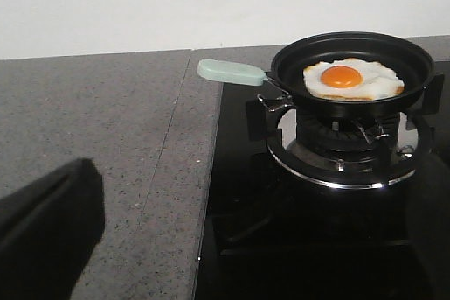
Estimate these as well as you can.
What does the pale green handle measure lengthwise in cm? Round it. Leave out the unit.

6

